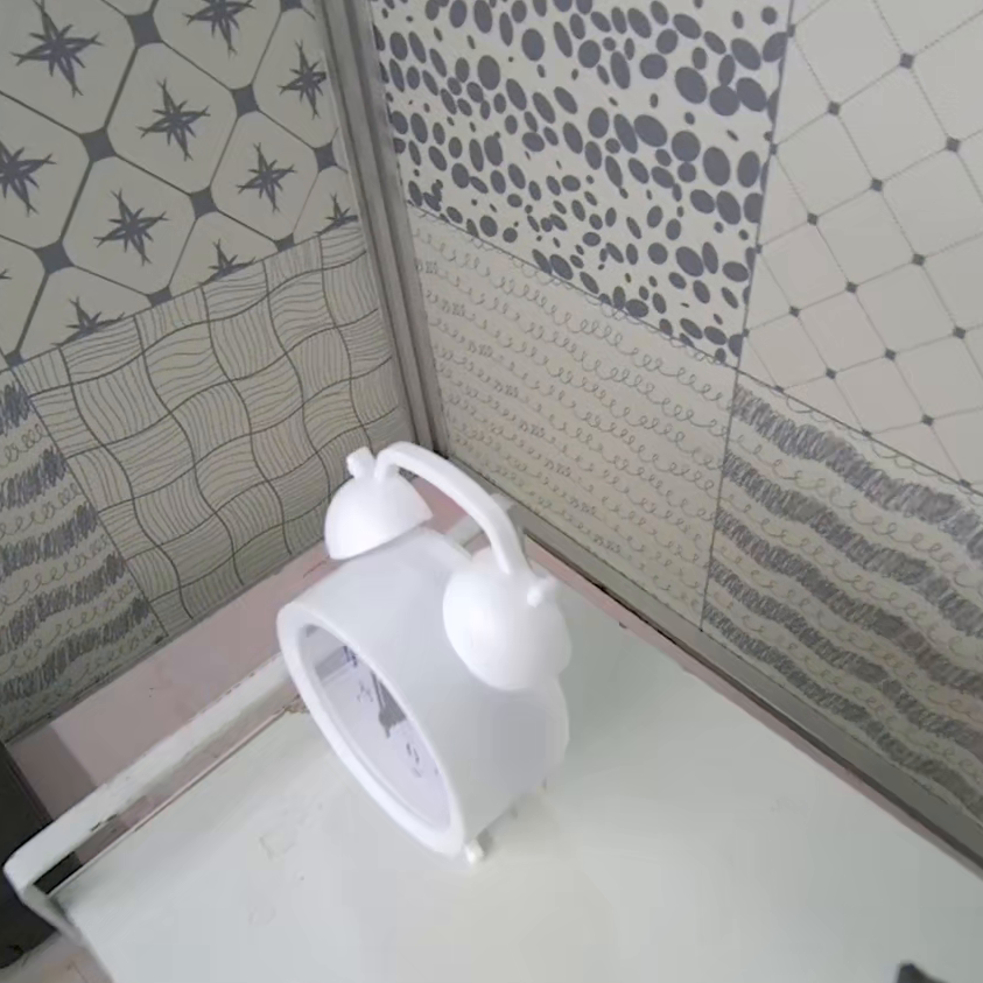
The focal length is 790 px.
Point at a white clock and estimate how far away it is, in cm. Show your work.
Position in the image: (422, 645)
Edges: (336, 565), (559, 759)
Span in the image = sqrt((559 - 336)^2 + (759 - 565)^2) = 296 px
True span ≈ 8.0 cm
Distance = focal length * true span / span in the image = 790 * 8.0 / 296 = 21.4 cm
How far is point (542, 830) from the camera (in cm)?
26.1
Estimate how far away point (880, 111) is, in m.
0.405
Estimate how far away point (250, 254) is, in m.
0.670
